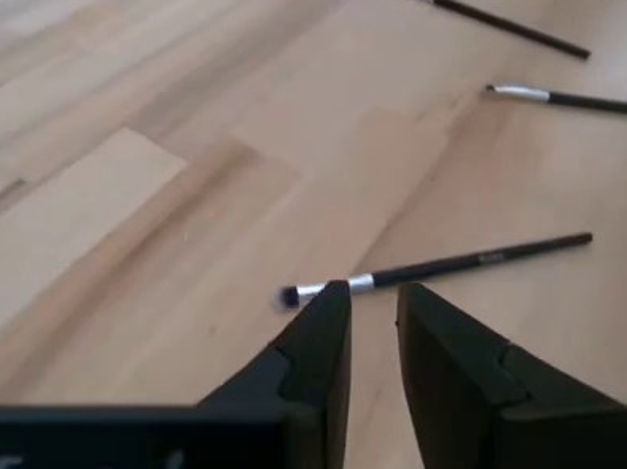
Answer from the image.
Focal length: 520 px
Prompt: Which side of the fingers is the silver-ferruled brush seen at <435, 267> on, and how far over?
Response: 0.033 metres right.

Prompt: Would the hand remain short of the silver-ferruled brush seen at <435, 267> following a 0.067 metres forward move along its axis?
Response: Yes.

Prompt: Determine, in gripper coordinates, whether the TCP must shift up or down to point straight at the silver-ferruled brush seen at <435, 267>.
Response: Down.

